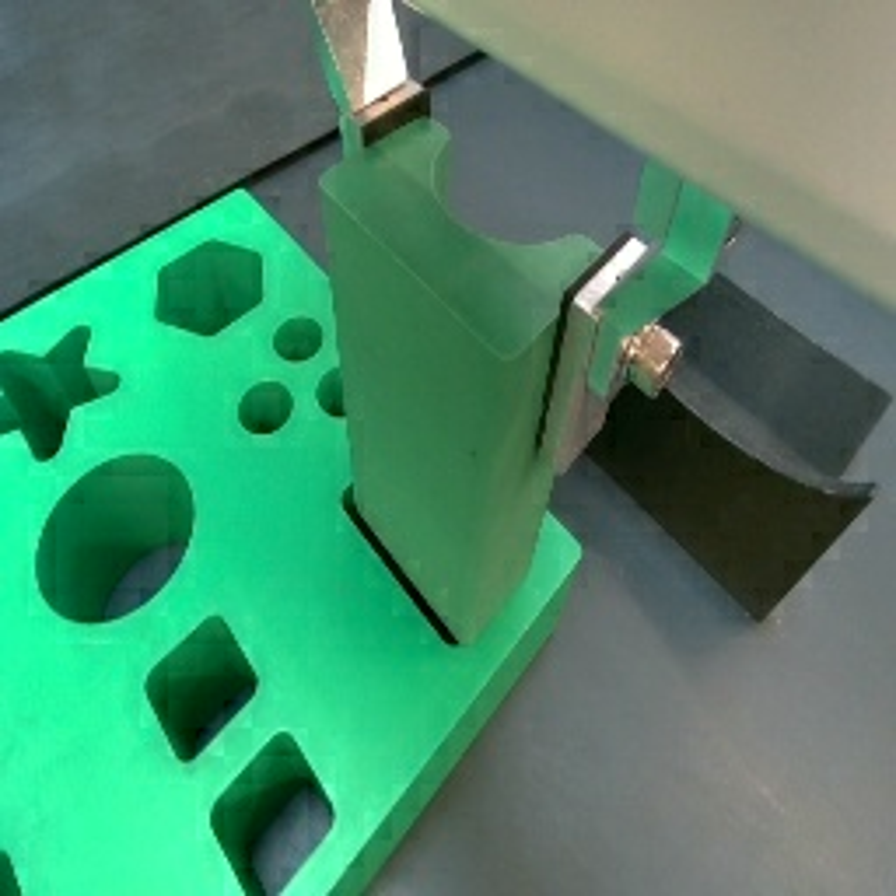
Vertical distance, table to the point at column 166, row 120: 0.04 m
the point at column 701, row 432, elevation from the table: 0.05 m
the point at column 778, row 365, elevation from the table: 0.02 m
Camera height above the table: 0.22 m
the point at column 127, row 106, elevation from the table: 0.05 m
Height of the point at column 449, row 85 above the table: 0.00 m
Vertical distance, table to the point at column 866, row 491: 0.07 m
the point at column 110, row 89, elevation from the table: 0.06 m
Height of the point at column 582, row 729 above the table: 0.00 m
